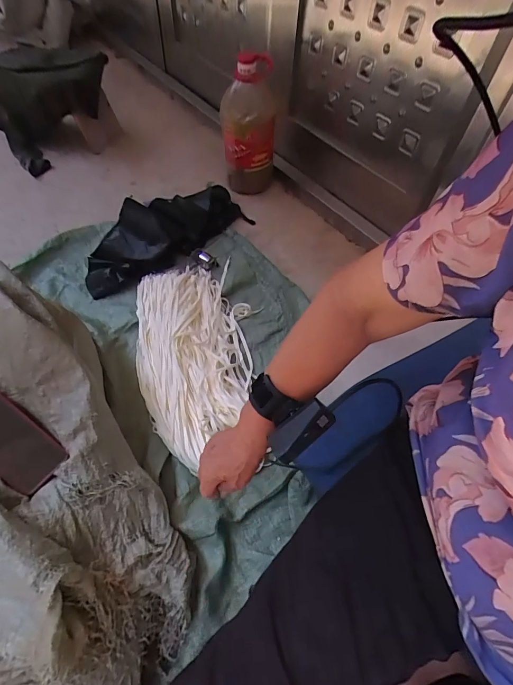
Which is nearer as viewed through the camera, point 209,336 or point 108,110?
point 209,336

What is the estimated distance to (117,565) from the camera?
20.73 inches

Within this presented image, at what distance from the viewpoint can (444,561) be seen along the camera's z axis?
30.7 cm

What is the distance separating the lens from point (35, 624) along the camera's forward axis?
1.305ft

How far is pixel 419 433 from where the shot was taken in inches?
14.39

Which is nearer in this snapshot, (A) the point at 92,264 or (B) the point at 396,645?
(B) the point at 396,645

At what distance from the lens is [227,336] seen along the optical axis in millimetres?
860

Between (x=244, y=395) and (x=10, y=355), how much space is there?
16.40 inches

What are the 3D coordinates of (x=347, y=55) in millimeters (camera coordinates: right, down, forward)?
(221, -693, 883)

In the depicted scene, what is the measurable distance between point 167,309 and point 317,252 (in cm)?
48.2

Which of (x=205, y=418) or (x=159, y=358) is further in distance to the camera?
(x=159, y=358)

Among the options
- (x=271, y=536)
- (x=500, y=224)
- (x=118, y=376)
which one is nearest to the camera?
(x=500, y=224)

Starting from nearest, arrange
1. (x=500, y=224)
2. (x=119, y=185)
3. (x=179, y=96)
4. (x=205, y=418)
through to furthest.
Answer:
(x=500, y=224) → (x=205, y=418) → (x=119, y=185) → (x=179, y=96)

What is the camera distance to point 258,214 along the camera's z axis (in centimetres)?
117.0

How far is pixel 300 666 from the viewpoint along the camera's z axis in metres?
0.290

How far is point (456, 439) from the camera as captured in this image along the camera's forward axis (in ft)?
0.998

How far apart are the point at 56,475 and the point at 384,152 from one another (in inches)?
40.13

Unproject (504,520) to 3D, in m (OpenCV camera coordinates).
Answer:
(0.177, 0.127, 0.260)

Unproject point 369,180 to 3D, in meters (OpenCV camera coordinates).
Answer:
(0.369, -0.530, 1.192)

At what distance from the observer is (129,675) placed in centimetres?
49.0

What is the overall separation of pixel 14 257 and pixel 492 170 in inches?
50.75

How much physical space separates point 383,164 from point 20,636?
1.137m

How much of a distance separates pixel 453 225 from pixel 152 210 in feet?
2.846
